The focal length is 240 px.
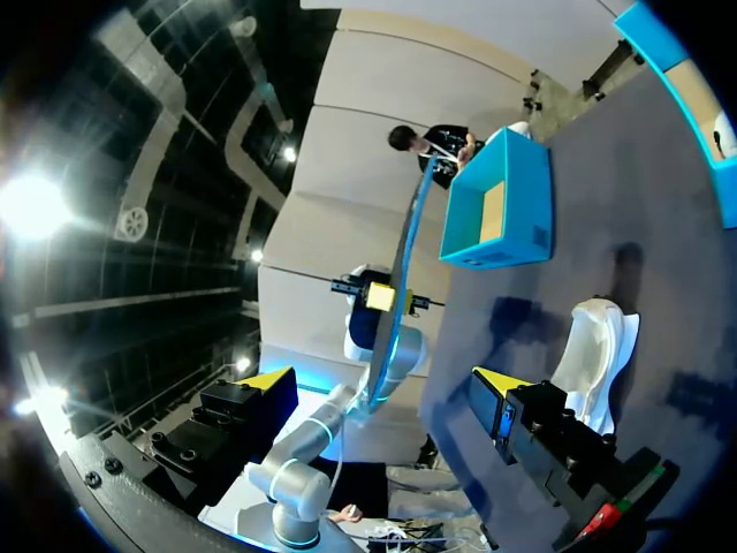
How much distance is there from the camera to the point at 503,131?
0.446 m

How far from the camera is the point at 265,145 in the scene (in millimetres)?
4530

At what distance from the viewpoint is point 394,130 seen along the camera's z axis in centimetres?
149.9

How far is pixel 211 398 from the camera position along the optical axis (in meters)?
0.063

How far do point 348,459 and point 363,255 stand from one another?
2.085 m

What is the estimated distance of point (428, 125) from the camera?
1713 mm

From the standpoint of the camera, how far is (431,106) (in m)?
1.616

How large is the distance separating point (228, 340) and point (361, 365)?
5.177m

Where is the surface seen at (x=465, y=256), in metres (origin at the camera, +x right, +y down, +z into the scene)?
(0.219, -0.073, 0.628)

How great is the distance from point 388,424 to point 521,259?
212.3cm

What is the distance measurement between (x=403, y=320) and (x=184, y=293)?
441.0 cm

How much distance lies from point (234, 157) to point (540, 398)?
17.741 feet

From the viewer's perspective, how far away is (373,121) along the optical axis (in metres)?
1.696

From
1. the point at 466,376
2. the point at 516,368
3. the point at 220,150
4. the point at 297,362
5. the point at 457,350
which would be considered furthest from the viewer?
the point at 220,150

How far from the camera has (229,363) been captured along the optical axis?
17.764 ft

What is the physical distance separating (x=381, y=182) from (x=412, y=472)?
82.16 inches

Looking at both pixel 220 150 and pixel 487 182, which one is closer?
pixel 487 182

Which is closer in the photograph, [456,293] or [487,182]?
[487,182]

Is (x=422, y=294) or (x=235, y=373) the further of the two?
(x=235, y=373)

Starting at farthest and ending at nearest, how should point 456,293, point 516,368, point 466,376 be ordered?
point 456,293, point 466,376, point 516,368

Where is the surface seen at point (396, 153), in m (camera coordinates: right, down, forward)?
(0.100, -1.067, 1.799)

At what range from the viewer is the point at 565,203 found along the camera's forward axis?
398mm

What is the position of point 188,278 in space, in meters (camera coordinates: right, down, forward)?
(-3.852, -0.101, 3.621)
